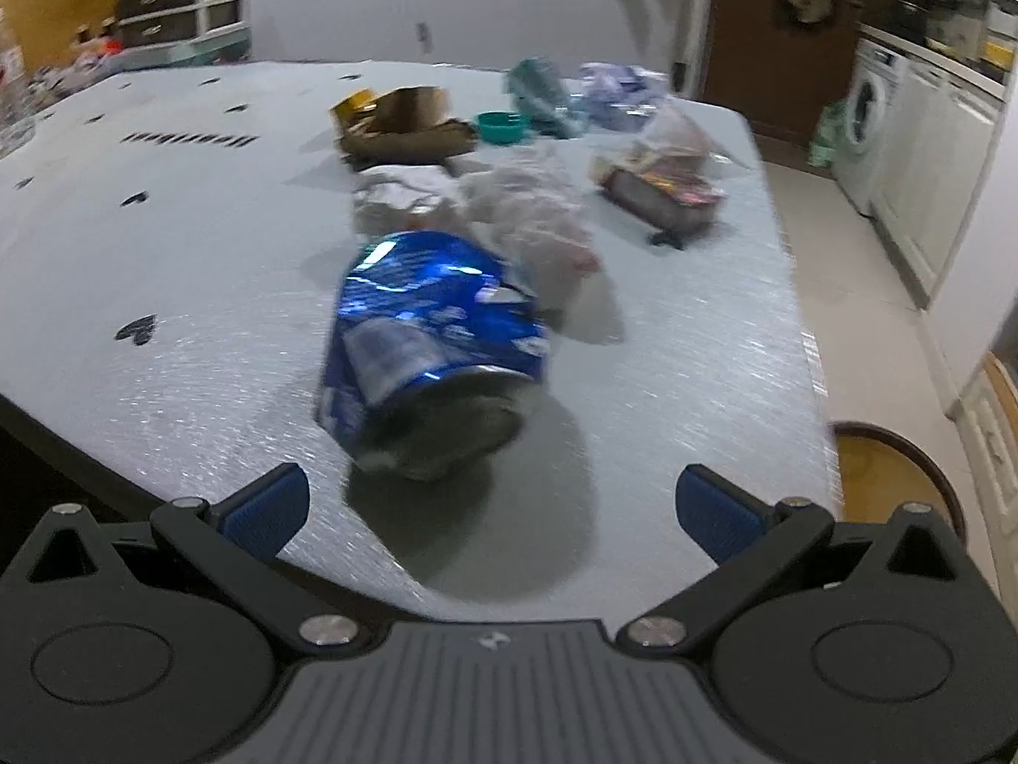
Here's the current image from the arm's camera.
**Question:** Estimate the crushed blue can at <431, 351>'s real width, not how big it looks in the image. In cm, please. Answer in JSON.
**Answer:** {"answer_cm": 8.0}

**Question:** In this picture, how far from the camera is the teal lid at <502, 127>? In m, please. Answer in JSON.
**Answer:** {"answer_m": 0.479}

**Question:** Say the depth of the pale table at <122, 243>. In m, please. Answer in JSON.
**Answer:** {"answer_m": 0.345}

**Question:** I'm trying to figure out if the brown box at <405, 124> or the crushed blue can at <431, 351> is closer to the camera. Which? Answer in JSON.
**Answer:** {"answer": "crushed blue can"}

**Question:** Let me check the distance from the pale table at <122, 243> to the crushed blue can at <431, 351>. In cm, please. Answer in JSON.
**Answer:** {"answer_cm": 31.7}

